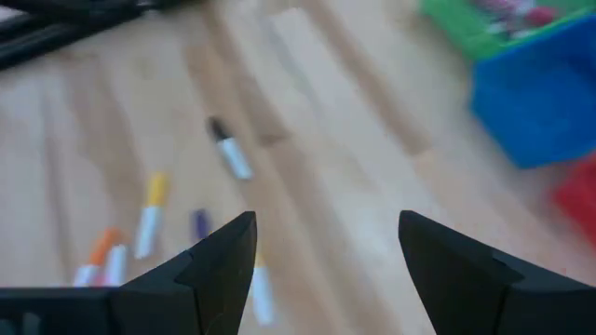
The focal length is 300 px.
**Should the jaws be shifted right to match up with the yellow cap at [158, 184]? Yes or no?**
No.

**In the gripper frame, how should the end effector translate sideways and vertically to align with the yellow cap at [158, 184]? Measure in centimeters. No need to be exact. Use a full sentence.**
The in-plane displacement from the gripper axis to the yellow cap at [158, 184] amounts to 16 centimeters left and 7 centimeters down.

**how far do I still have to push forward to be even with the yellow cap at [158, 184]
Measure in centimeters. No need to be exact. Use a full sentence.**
Moving straight along its axis, the tool tip reaches the level of the yellow cap at [158, 184] after 20 centimeters.

